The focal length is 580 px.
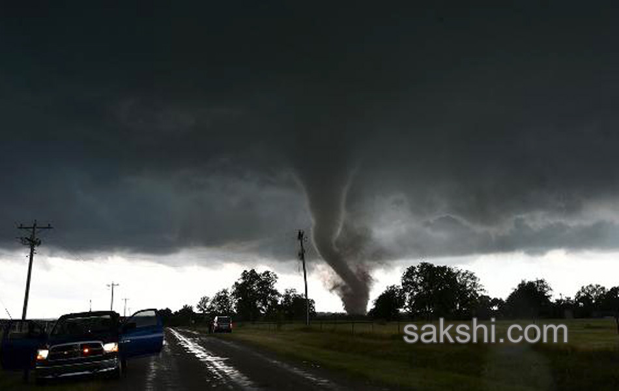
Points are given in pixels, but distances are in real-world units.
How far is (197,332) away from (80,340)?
58.3 metres

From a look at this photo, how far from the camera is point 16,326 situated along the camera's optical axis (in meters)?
17.8

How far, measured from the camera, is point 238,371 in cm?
1812

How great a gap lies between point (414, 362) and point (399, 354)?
2.60 meters

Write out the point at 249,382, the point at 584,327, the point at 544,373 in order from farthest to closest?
the point at 584,327 → the point at 544,373 → the point at 249,382

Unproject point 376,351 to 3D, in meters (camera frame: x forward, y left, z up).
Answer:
(27.61, -3.18, -7.37)

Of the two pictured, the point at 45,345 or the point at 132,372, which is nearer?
the point at 45,345

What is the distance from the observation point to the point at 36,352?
51.9 ft

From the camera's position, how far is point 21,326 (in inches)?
708

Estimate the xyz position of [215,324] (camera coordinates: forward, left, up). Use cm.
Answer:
(6506, 1041, -1439)

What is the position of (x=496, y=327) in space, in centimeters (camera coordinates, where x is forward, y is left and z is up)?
(5272, -1689, -1190)

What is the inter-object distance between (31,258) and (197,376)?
1899 inches

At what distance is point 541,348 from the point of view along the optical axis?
2202cm

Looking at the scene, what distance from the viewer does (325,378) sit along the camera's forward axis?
16109 millimetres

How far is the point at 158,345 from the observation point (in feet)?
68.7

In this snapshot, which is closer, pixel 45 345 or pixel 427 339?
pixel 45 345

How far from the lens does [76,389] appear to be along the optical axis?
14.6 metres

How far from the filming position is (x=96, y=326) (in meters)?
18.1

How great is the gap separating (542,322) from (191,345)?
46.6m

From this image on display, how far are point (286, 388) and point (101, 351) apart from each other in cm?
578

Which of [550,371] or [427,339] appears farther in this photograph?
[427,339]

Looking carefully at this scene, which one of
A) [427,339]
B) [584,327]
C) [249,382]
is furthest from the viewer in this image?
[584,327]

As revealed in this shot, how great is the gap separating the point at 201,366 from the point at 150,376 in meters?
3.16
